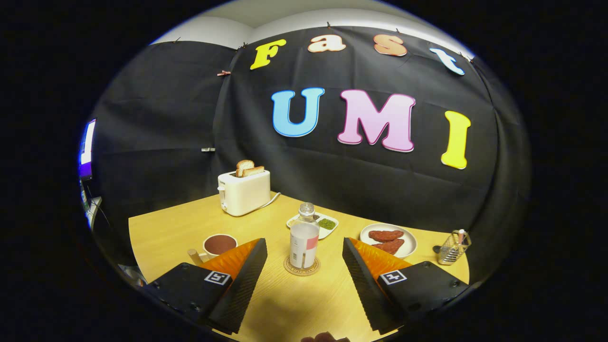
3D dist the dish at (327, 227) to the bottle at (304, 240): 9.2 in.
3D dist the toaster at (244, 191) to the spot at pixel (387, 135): 25.6 in.
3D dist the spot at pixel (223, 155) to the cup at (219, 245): 37.9 in.
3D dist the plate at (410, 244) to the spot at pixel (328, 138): 24.3 in.
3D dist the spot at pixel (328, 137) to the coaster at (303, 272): 25.1 in.
